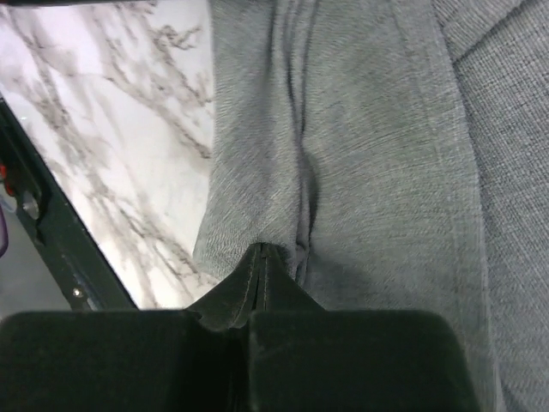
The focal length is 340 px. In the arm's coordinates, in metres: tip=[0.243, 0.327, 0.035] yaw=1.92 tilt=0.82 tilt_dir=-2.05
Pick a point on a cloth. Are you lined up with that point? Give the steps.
Cloth: at (382, 143)
Spot straight below the gripper: (281, 241)
Gap right in the image ≈ 0.045 m
Gap up in the image ≈ 0.048 m
Image right, in the arm's axes = (cos(yaw), sin(yaw)) = (cos(1.92), sin(1.92)) = (-0.342, 0.940)
Image up, in the arm's axes = (-sin(yaw), cos(yaw)) = (-0.940, -0.342)
Move = gap right × image right + gap up × image up = 0.045 × (-0.342, 0.940) + 0.048 × (-0.940, -0.342) = (-0.061, 0.026) m
Target = tip + move = (0.243, 0.327) + (-0.061, 0.026) = (0.182, 0.353) m
Length of the move = √((-0.061)² + 0.026²) = 0.066 m
Lined up (within 0.02 m)? 0.066 ≥ 0.02, so no
